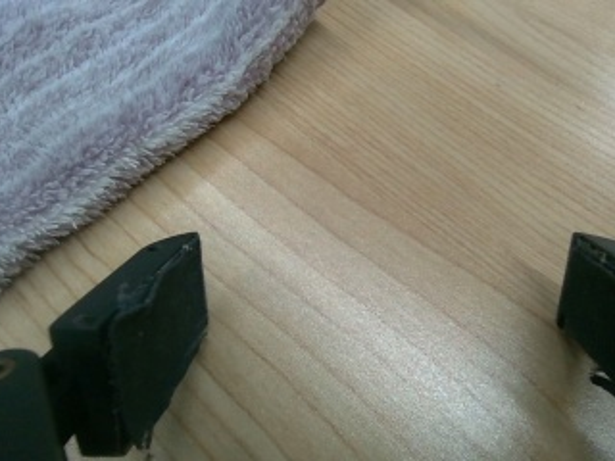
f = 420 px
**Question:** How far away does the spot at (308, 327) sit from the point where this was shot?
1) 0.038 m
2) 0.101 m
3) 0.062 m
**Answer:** 2)

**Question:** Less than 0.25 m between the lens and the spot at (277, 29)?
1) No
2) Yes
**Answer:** 2)

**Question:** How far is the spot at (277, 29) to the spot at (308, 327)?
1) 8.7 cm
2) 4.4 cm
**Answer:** 1)

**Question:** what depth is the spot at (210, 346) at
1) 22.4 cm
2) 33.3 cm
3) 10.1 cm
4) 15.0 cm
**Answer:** 3)

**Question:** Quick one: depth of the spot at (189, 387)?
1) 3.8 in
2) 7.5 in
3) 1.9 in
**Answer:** 1)

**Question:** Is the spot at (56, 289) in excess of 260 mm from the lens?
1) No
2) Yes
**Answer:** 1)

